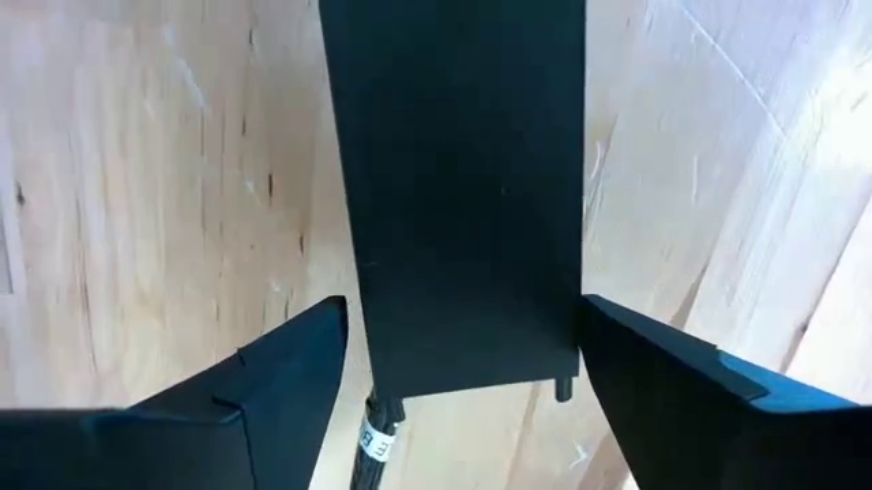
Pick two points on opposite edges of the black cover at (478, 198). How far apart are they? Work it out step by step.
Real size ≈ 5.2 cm
Opposite edges: (348, 198), (581, 198)
Size in pixels = 581 − 348 = 233 px
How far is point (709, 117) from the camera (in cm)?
13.0
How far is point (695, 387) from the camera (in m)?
0.068
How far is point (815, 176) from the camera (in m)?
0.137
